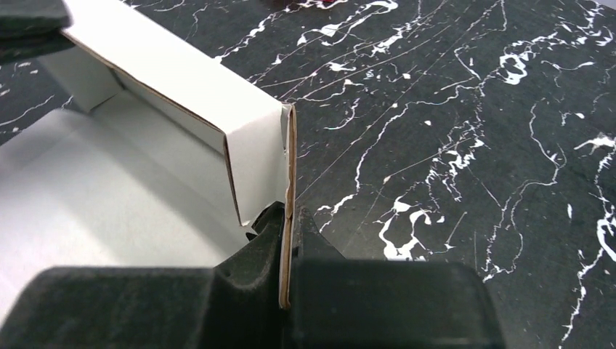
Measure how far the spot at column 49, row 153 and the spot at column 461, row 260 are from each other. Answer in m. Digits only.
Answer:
0.240
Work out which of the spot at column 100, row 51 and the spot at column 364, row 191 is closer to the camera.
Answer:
spot at column 100, row 51
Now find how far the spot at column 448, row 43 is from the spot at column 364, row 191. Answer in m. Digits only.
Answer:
0.177
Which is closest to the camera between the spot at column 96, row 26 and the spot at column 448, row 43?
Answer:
spot at column 96, row 26
